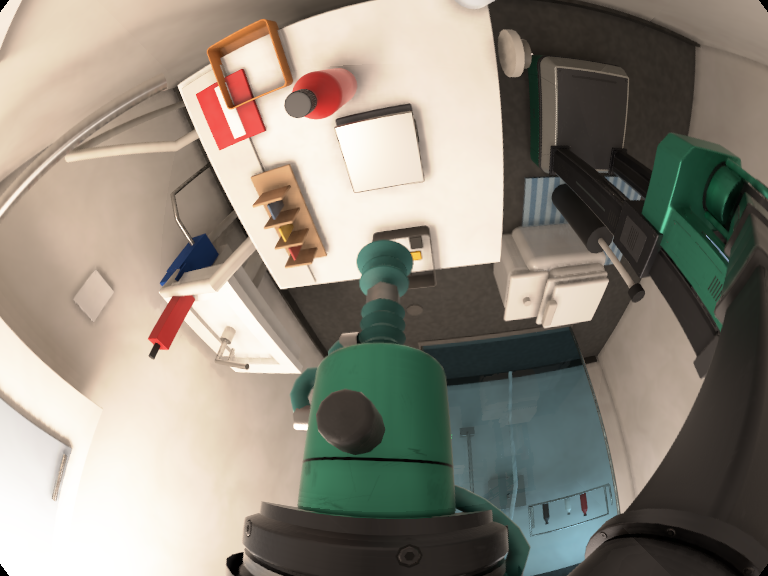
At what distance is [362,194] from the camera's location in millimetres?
572

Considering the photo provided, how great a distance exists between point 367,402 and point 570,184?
1.213m

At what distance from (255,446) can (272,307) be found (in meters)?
0.955

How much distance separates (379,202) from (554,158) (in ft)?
3.045

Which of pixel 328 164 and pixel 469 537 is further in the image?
pixel 328 164

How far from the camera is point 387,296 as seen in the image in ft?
0.336

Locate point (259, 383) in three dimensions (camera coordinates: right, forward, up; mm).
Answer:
(-787, 1616, -604)

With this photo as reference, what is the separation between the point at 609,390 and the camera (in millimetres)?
2294

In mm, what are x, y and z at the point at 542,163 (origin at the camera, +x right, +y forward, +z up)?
(732, 1089, 575)

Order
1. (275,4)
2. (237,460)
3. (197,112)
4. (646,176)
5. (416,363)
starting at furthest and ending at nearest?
(237,460), (646,176), (275,4), (197,112), (416,363)

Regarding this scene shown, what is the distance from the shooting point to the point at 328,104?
0.300 metres

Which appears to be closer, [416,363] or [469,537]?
[469,537]

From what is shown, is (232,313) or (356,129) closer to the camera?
(356,129)

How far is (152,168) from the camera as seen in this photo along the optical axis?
915 millimetres

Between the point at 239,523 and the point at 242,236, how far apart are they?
1740 millimetres

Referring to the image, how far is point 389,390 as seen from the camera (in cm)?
6.2

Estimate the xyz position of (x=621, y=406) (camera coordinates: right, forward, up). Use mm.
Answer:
(2435, 2025, -1215)

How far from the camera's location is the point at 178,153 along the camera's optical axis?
42.05 inches

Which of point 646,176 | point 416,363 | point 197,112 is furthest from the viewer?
point 646,176

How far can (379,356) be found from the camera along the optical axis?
0.069m

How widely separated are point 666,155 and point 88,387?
1792 millimetres

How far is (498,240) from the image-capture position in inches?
24.92

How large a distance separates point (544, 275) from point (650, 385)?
1779 mm
